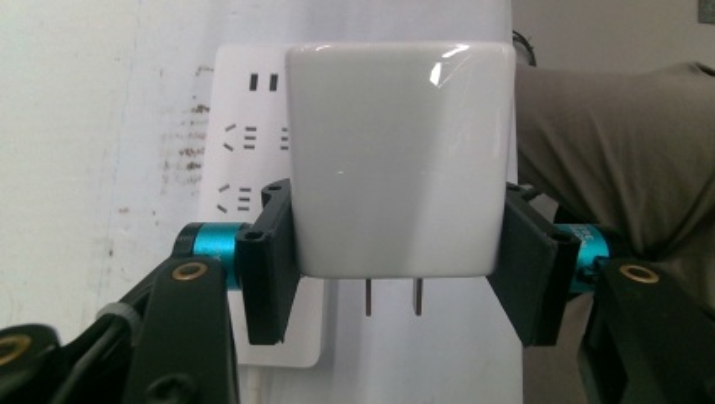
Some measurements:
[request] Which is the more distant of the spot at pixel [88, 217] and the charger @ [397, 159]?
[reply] the spot at pixel [88, 217]
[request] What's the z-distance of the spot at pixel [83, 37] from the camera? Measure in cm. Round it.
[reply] 30 cm
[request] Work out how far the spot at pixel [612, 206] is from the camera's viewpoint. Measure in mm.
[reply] 412 mm
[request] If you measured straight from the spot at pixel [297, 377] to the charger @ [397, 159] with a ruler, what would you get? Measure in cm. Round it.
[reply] 21 cm
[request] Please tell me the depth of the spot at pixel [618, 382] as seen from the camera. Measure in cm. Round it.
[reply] 7 cm
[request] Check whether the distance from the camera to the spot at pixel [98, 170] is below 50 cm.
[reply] yes
